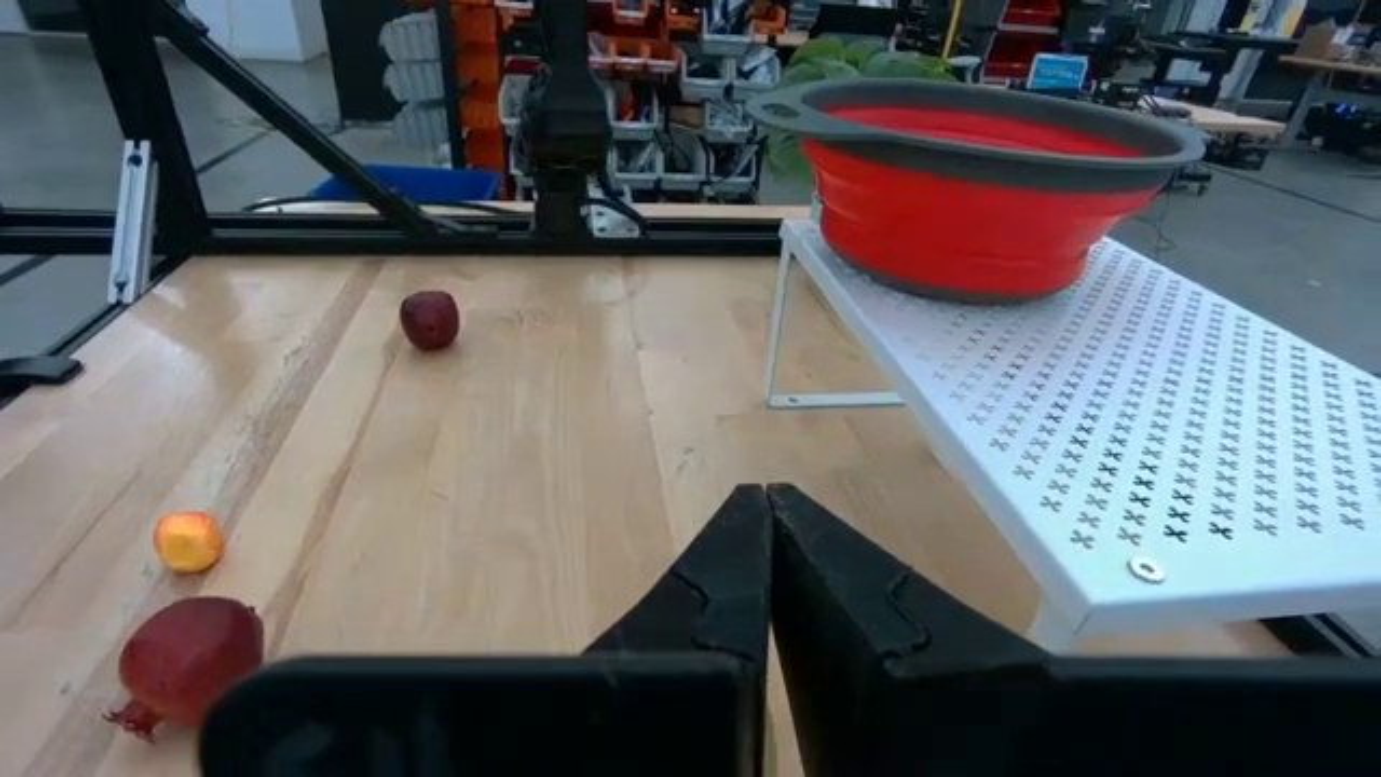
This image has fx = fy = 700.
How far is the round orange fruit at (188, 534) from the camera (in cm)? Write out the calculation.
True size ≈ 2.9 cm
Endpoints: (188, 512), (188, 573)
Apparent size = 573 - 512 = 61 px
Distance = focal length × true size / apparent size = 700 × 2.9 / 61 = 33.3 cm
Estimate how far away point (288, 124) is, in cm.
63.3
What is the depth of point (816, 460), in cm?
45.9
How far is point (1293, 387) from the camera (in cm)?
29.3
